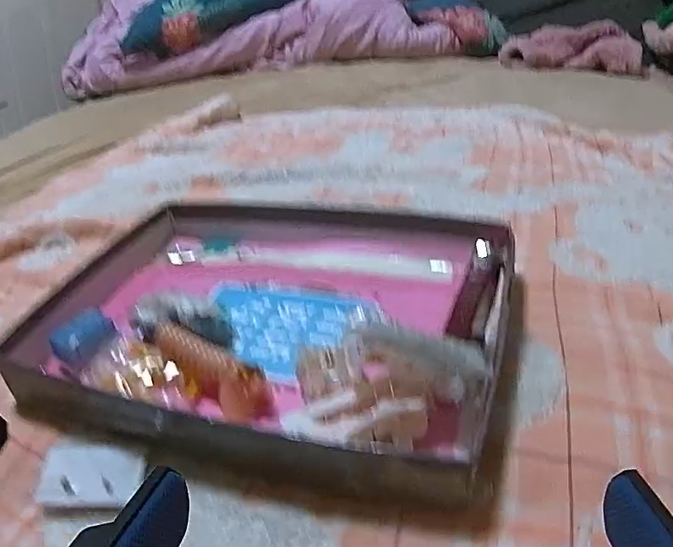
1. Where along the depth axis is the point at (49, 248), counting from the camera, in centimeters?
approximately 49.9 cm
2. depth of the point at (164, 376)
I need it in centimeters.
approximately 28.9 cm
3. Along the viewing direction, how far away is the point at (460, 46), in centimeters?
approximately 145.5 cm
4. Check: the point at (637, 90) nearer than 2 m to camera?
yes
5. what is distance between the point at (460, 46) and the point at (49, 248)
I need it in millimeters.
approximately 1345 mm
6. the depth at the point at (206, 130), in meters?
approximately 0.856 m
